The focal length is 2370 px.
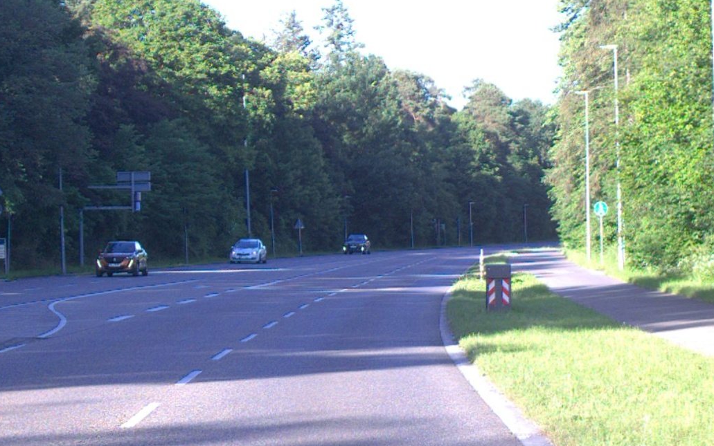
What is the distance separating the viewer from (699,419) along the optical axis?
67.4ft

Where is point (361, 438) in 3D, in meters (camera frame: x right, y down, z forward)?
(0.03, 1.74, 19.21)

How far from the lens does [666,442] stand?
18.4 meters

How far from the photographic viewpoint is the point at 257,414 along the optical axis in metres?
21.7

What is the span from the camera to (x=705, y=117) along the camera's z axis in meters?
55.5

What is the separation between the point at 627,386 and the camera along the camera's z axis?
2482cm

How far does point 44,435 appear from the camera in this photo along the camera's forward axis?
18.9m

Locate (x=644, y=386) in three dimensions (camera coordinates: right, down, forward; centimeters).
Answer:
(302, 172, 2501)

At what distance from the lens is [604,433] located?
1876 cm

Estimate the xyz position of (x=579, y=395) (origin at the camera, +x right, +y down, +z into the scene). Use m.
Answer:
(2.24, 1.72, 23.87)

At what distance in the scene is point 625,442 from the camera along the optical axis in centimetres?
1833

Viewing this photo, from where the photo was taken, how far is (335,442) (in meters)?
18.8

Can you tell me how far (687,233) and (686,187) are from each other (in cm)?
208

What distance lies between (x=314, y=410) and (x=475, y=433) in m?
2.74

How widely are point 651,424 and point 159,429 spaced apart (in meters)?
4.10
